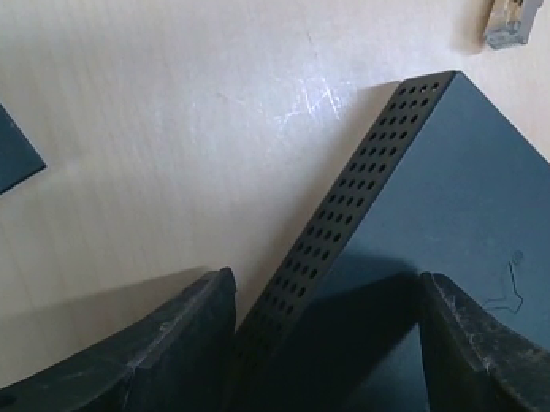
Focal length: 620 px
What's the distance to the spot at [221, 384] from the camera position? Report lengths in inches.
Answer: I'd say 5.2in.
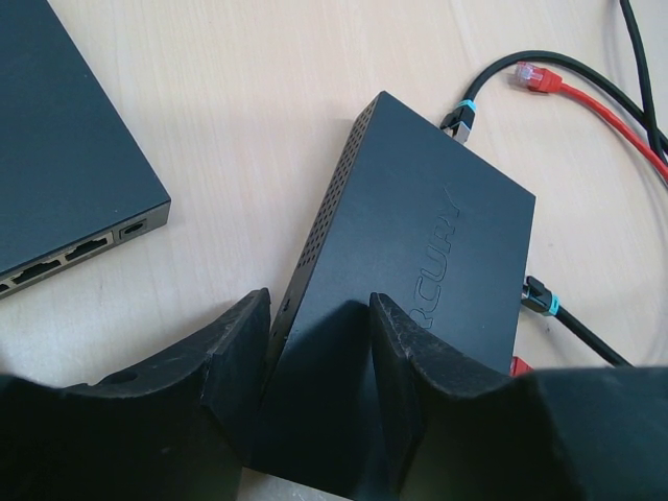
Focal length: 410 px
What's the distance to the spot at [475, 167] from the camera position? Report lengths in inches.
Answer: I'd say 7.3in.
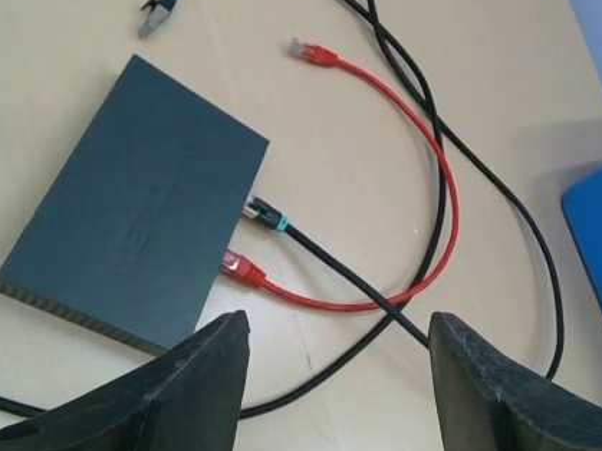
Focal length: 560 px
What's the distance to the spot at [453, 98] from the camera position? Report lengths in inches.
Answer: I'd say 22.0in.
